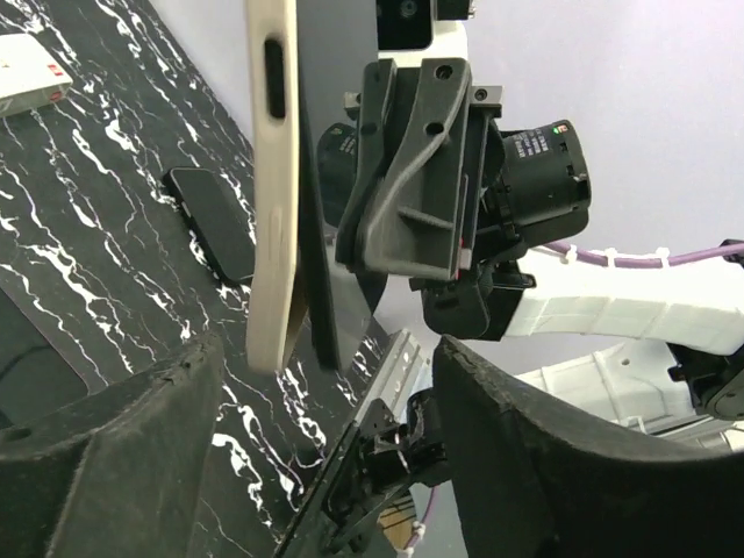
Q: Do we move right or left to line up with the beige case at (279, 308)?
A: To bring the tool in line with the beige case at (279, 308), nudge it left.
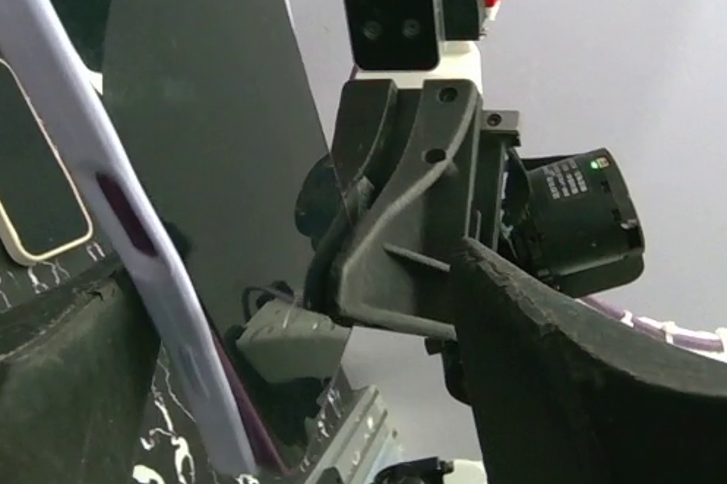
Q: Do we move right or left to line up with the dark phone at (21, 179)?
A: To bring the tool in line with the dark phone at (21, 179), nudge it left.
